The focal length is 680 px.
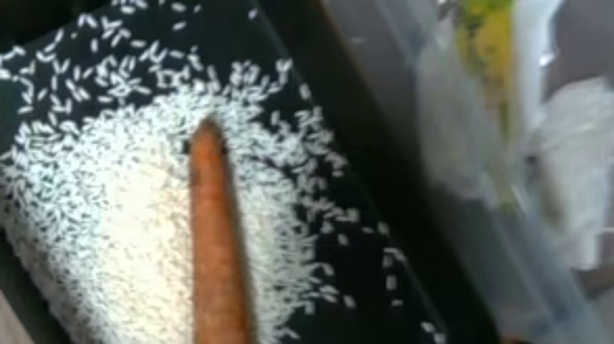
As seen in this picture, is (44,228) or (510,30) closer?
(44,228)

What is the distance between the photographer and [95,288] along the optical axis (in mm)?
322

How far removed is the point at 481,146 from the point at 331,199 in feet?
0.307

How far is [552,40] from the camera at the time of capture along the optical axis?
15.64 inches

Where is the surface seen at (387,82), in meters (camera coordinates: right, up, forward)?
(0.040, 0.045, 0.351)

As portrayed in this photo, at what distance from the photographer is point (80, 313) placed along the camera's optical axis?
31.9 cm

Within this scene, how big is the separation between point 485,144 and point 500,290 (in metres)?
0.097

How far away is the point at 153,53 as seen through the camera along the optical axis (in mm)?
344

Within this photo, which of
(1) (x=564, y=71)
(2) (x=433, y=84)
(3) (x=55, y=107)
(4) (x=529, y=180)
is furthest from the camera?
(1) (x=564, y=71)

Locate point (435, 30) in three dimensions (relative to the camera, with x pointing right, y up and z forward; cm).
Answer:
(5.2, 5.8, 28.1)

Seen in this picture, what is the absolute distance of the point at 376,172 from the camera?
0.363 m

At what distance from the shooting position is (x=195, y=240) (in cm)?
32.2

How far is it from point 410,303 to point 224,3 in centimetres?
18.8

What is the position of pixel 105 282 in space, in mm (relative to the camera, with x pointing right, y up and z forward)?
(-98, -54, 323)

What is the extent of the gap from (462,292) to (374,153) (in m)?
0.086

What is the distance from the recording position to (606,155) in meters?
0.357

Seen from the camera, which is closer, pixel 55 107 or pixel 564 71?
pixel 55 107

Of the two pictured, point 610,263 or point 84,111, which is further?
point 610,263

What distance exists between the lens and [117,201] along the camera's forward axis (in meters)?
0.330

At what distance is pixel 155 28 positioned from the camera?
346 mm

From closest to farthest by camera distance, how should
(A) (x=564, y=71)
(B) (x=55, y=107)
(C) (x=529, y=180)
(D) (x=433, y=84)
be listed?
(D) (x=433, y=84) → (B) (x=55, y=107) → (C) (x=529, y=180) → (A) (x=564, y=71)

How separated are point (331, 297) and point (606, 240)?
17.4 centimetres

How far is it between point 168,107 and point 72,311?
0.365 feet
